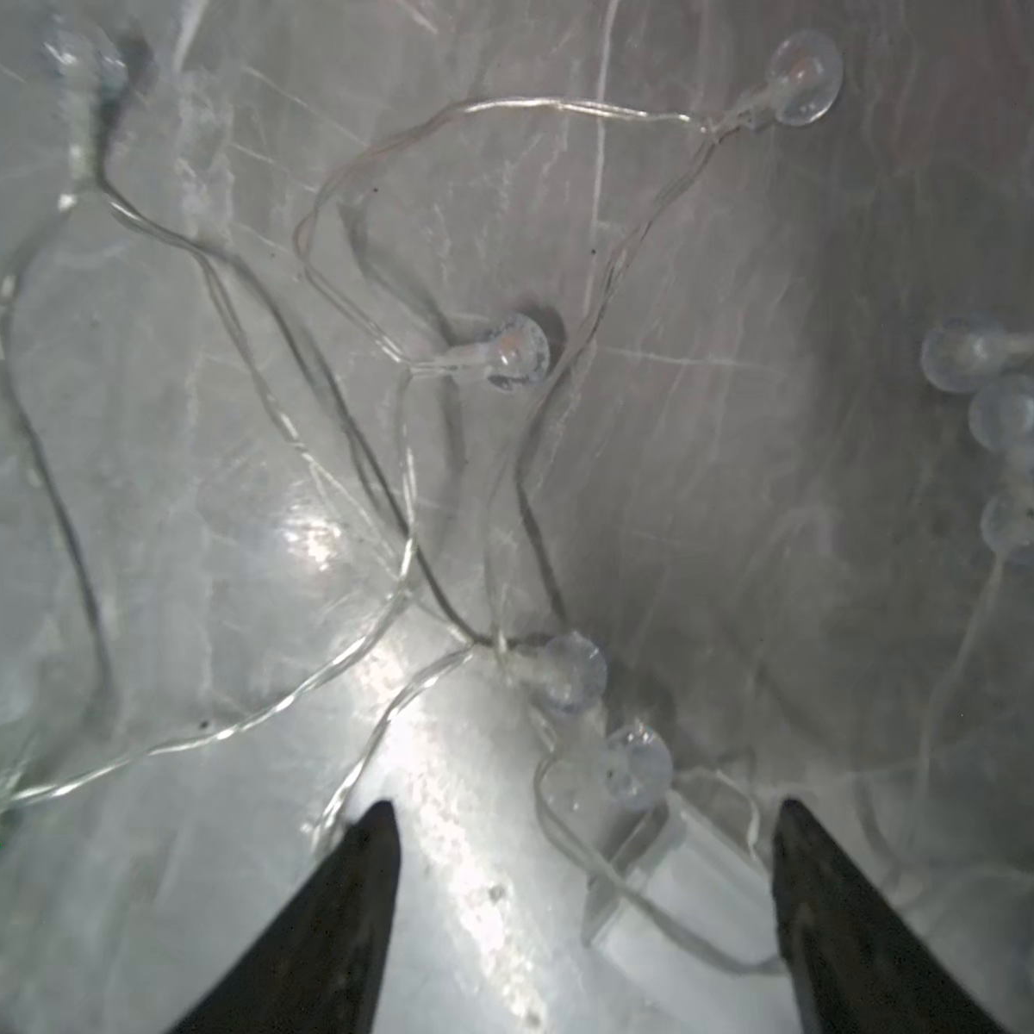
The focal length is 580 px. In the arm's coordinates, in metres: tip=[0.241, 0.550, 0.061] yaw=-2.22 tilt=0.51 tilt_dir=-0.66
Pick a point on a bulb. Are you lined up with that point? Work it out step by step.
Bulb: at (632, 763)
Where the gripper would land: (571, 740)
Gap right in the picture ≈ 0.015 m
Gap up in the picture ≈ -0.005 m
Picture right, in the arm's axes = (cos(yaw), sin(yaw)) = (cos(-2.22), sin(-2.22)) = (-0.605, -0.797)
Picture up, in the arm's axes = (-sin(yaw), cos(yaw)) = (0.797, -0.605)
Move = gap right * picture right + gap up * picture up = 0.015 * (-0.605, -0.797) + (-0.005) * (0.797, -0.605) = (-0.013, -0.009) m
Goal = tip + move = (0.241, 0.550) + (-0.013, -0.009) = (0.228, 0.541) m
Length of the move = sqrt((-0.013)^2 + (-0.009)^2) = 0.016 m
Lined up (within 0.02 m)? 0.016 < 0.02, so yes
